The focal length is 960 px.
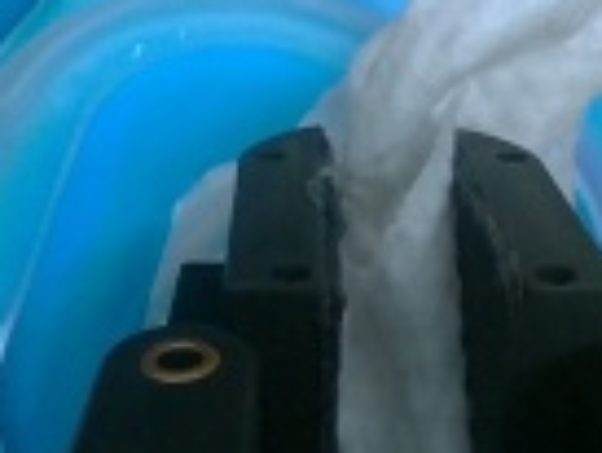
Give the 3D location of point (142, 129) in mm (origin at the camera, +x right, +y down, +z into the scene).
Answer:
(-22, -14, 134)

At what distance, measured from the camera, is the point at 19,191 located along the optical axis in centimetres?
12.9

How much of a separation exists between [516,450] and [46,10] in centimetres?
10.3

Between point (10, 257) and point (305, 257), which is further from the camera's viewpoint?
point (10, 257)

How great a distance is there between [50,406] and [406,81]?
55 mm

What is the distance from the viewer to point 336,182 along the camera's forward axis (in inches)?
4.04

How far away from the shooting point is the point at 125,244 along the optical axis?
0.121 metres

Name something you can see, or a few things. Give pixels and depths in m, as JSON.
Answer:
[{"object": "open blue pack", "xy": [90, 94], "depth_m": 0.136}, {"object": "white wipe", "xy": [507, 68], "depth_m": 0.107}]

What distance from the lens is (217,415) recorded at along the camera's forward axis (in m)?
0.066

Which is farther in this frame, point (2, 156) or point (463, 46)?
point (2, 156)

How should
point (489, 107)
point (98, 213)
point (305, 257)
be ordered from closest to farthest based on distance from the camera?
1. point (305, 257)
2. point (489, 107)
3. point (98, 213)

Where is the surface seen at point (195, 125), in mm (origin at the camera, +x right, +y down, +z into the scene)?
(-15, -15, 136)

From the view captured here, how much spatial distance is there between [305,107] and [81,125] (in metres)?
0.032

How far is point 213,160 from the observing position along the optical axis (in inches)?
5.24

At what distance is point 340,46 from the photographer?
0.148m

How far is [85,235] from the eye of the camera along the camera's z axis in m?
0.125

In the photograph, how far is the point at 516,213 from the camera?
0.086 metres

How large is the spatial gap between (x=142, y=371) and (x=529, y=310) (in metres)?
0.030
